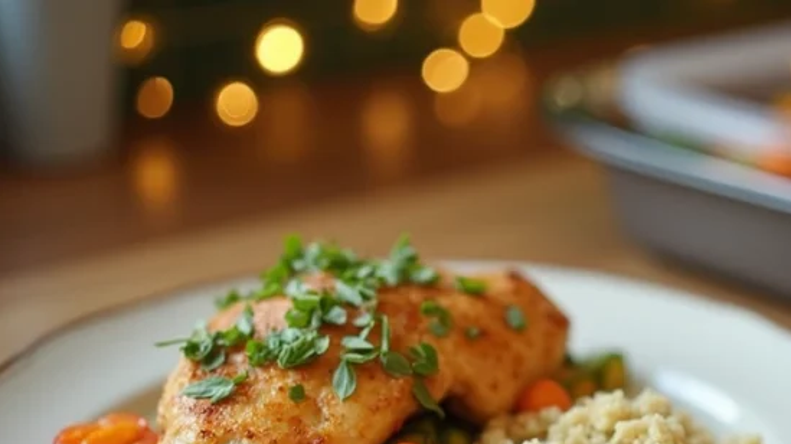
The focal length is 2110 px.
A ruler laid along the fresh herb garnish at pixel (322, 312) would read about 3.6 inches.
In this image, the depth of the grilled chicken breast at pixel (352, 425) is roughly 22.1 inches.
The distance between the camera and the fresh herb garnish at pixel (322, 312) comes out to 23.0 inches.
